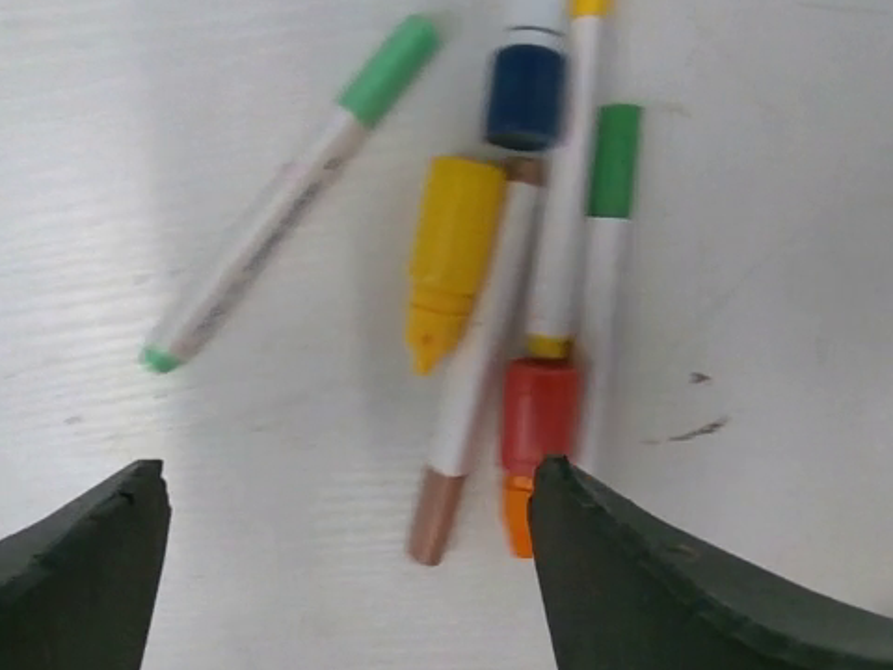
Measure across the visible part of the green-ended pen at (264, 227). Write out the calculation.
True span ~ 12.3 cm
Opposite edges: (153, 369), (429, 19)
Span in pixels = sqrt((429 - 153)**2 + (369 - 19)**2) = 446 px
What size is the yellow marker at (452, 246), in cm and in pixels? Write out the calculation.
True span ~ 6.0 cm
Opposite edges: (425, 375), (471, 161)
Span in pixels = sqrt((471 - 425)**2 + (375 - 161)**2) = 219 px
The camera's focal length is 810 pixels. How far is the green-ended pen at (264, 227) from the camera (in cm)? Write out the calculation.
Distance from the camera = focal length * true span / span in pixels = 810 * 12.3 / 446 = 22.3 cm
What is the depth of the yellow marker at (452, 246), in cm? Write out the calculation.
Distance from the camera = focal length * true span / span in pixels = 810 * 6.0 / 219 = 22.2 cm
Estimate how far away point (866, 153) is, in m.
0.224
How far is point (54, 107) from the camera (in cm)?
22.9
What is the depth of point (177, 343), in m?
0.233
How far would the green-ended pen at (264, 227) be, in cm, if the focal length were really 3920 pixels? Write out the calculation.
Distance from the camera = focal length * true span / span in pixels = 3920 * 12.3 / 446 = 108.1 cm
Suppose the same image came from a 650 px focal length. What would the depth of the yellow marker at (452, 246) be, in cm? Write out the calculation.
Distance from the camera = focal length * true span / span in pixels = 650 * 6.0 / 219 = 17.8 cm
